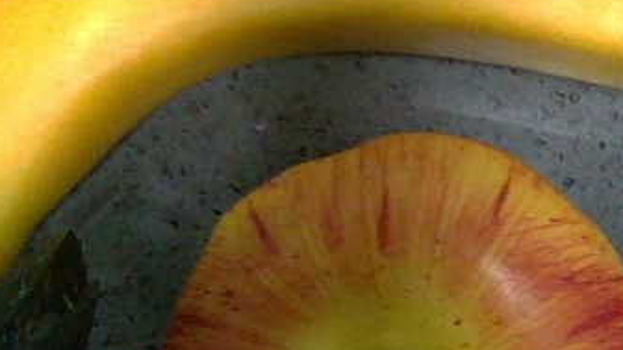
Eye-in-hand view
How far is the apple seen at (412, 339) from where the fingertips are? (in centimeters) about 1.6cm
